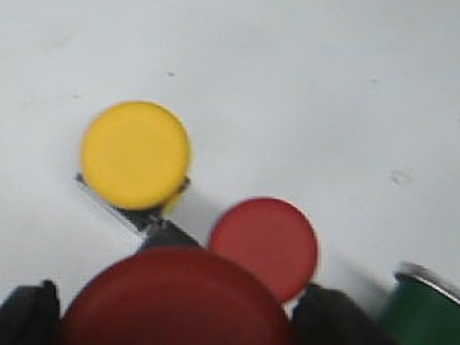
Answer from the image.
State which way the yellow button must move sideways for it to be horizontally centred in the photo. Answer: Right.
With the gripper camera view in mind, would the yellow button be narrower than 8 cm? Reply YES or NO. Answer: YES.
